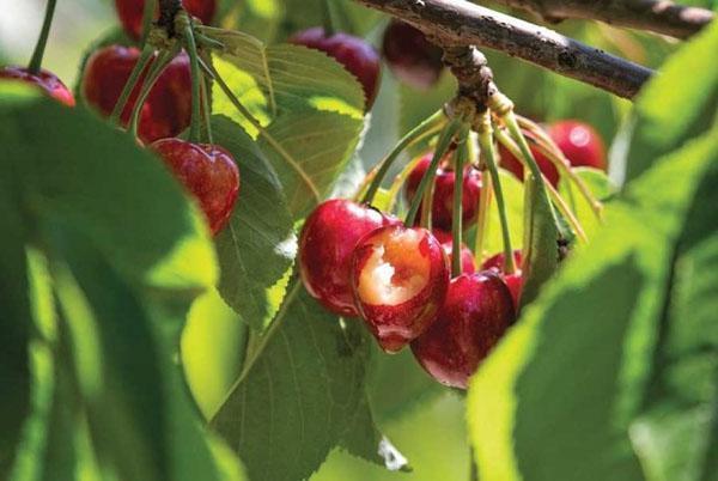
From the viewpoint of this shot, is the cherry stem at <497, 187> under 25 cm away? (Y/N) N.
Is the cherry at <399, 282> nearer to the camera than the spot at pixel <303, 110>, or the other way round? The cherry at <399, 282>.
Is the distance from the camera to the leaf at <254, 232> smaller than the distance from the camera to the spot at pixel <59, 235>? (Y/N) N.
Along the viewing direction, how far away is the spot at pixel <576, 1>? ~54.7 cm.
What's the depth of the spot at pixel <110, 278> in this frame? ~34.2 cm.
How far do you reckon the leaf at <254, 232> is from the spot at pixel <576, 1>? ~11.7 cm.
